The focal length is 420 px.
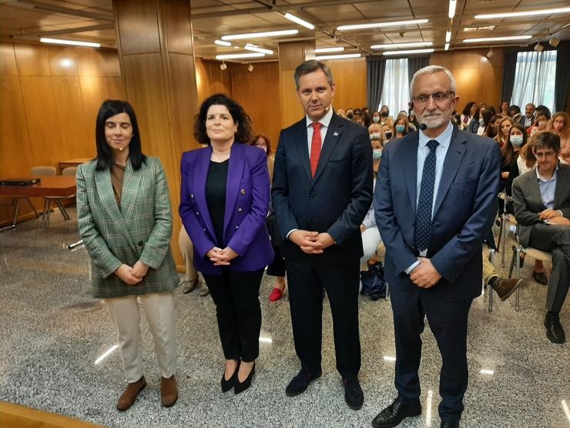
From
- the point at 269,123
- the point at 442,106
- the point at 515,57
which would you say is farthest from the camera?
the point at 269,123

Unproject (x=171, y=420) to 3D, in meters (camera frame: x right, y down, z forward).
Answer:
(-0.67, 1.21, 2.49)

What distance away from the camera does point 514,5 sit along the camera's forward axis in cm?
687

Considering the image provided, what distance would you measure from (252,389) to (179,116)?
2.80 metres

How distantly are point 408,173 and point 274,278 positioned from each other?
8.87 feet

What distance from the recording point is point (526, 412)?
2453 millimetres

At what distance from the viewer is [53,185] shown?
19.9 ft

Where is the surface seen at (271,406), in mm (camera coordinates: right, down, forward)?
(-82, 1164, 2574)

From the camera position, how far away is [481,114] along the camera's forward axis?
939 centimetres

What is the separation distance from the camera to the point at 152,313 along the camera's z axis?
98.7 inches

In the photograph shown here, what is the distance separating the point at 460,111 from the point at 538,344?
13865 mm

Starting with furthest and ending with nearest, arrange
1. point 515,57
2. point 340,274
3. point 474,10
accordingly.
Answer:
point 515,57, point 474,10, point 340,274

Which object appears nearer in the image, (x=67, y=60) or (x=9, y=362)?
(x=9, y=362)

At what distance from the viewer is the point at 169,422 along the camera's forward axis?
97.3 inches

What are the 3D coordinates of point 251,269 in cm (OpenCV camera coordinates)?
(-20, 33, 249)

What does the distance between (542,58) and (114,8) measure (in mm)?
14130

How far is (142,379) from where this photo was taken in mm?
2752

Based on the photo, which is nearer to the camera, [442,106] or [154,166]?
[442,106]

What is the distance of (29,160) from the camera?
7.64m

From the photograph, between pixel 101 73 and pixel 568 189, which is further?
pixel 101 73

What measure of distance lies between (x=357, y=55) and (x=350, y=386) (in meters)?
13.7

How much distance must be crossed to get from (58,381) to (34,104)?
641 centimetres

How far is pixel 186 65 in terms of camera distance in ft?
14.4
